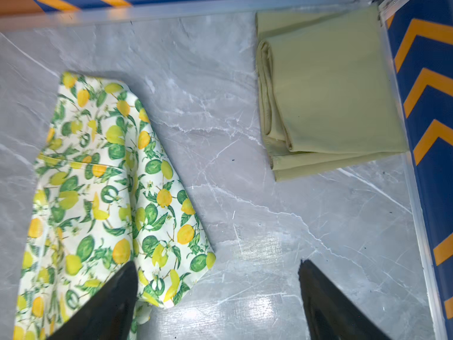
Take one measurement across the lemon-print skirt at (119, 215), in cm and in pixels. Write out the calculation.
Actual size ≈ 23.6 cm
Edge pixels: (33, 205), (202, 226)
Apparent size = √((202 - 33)² + (226 - 205)²) = 170 px
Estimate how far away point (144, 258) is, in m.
0.243
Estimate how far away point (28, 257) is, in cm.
27.0
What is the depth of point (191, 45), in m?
0.312
